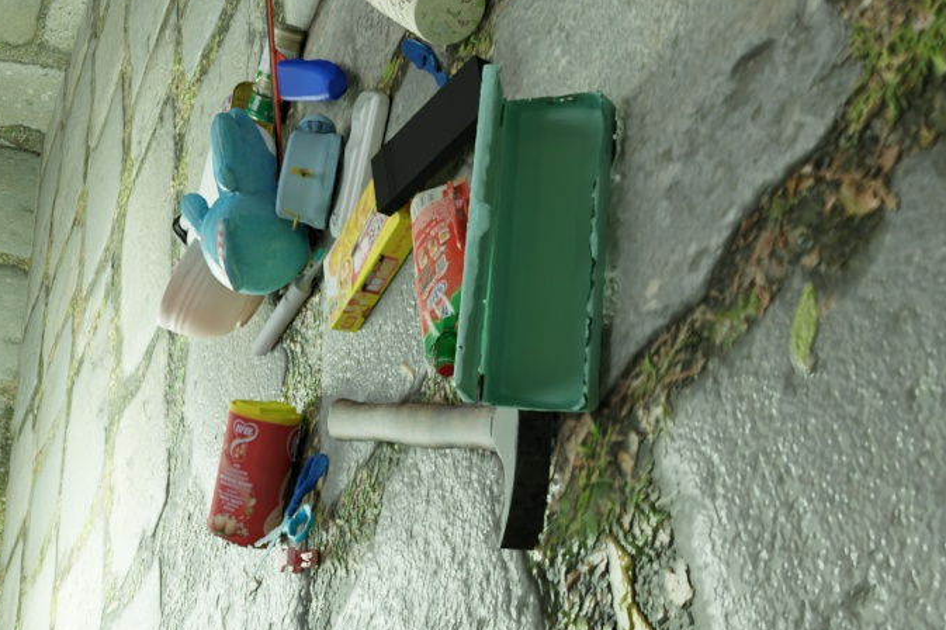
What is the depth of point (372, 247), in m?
1.048
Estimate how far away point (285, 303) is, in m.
1.234
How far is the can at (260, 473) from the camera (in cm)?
117.3
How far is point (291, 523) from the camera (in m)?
1.090
